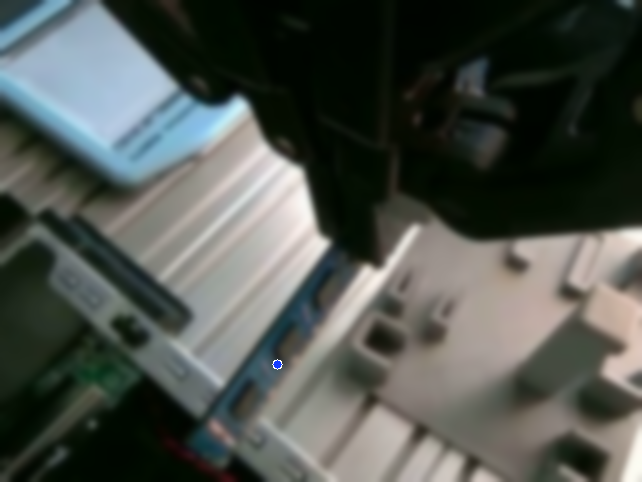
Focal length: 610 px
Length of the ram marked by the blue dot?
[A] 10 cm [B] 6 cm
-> B
